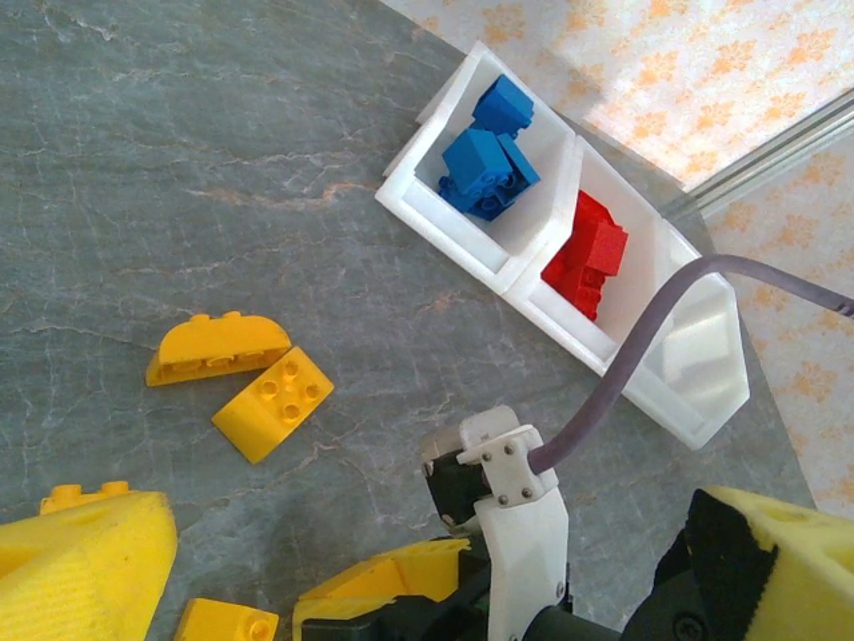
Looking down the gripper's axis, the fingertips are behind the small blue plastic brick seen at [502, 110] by 40.0 centimetres.
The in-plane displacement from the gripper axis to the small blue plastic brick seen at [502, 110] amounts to 6.1 centimetres right and 4.1 centimetres up.
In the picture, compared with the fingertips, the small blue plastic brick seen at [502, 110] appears higher.
